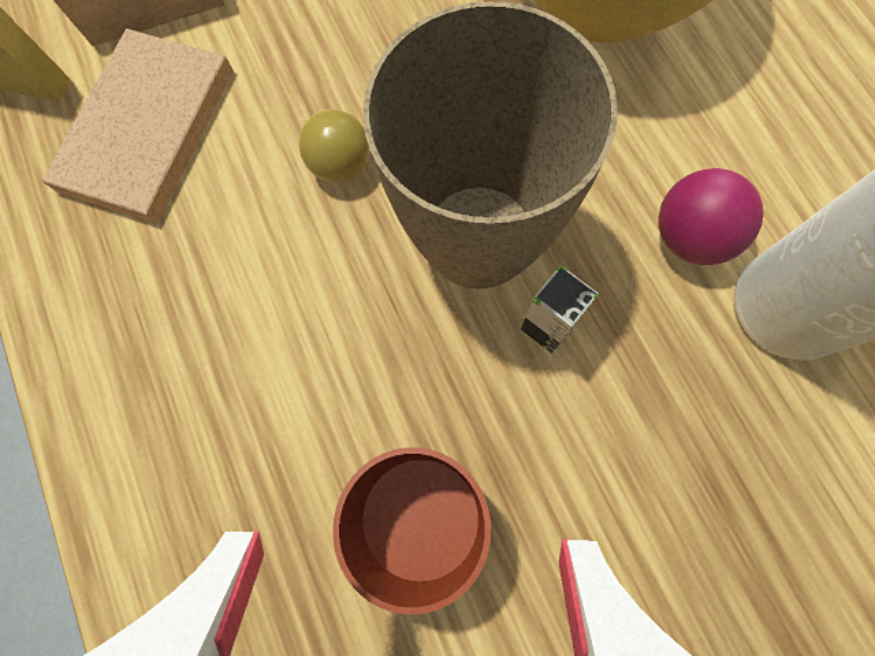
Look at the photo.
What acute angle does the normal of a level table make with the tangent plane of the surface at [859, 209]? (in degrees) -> 0
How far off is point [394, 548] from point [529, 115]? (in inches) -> 8
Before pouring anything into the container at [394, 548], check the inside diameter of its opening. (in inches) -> 2
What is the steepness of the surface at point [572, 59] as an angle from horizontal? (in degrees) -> 89
